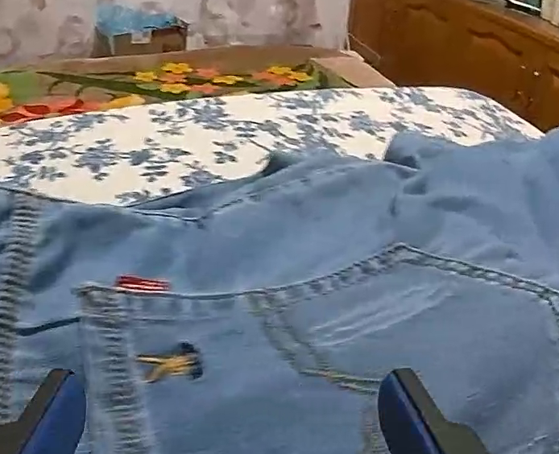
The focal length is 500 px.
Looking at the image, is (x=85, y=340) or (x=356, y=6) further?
(x=356, y=6)

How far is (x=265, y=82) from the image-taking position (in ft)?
4.036

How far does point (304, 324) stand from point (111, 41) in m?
1.747

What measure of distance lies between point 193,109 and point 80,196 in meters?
0.147

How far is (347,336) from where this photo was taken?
16.7cm

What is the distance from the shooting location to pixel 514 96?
1413 mm

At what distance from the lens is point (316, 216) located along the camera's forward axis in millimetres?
238

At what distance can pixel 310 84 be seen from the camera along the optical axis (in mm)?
1257

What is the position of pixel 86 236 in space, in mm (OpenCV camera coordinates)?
(-78, 3, 193)

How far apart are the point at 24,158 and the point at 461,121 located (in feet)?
1.240

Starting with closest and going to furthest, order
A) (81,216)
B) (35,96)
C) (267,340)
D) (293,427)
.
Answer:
(293,427)
(267,340)
(81,216)
(35,96)

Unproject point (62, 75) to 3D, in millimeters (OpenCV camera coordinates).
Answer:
(-561, -407, 1181)

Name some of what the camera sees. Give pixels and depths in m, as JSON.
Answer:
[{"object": "blue jeans", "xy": [324, 357], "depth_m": 0.160}, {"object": "bed", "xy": [204, 138], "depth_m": 0.362}]

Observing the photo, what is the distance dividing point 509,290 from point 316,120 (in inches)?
10.44

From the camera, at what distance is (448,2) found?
1582 mm

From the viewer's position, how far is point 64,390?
0.098 metres

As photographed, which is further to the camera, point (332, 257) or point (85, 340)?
point (332, 257)

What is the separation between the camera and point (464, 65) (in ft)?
5.207
